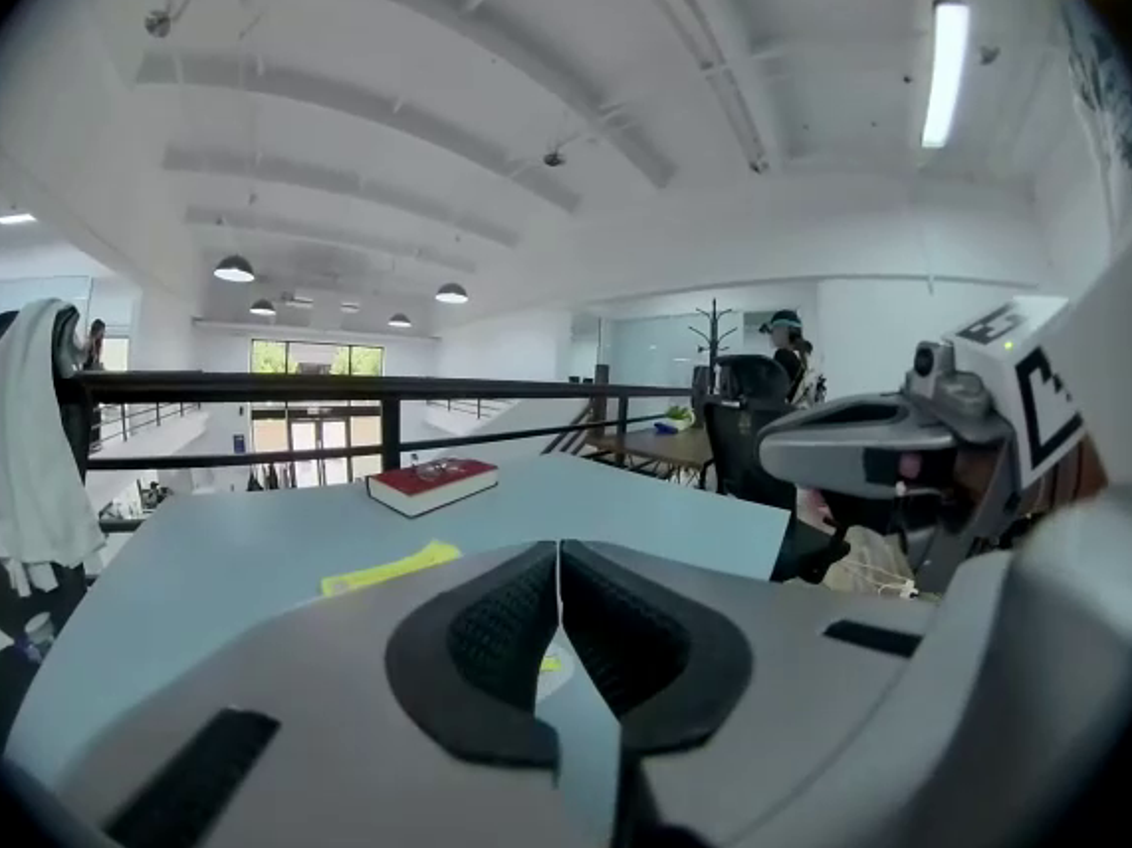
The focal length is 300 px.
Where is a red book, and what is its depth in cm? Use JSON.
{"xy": [431, 484], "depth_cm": 58.8}
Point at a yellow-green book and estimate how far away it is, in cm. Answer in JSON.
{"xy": [385, 569], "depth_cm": 33.4}
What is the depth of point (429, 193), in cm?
358.1
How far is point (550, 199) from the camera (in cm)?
369.5
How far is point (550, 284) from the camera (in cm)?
470.4
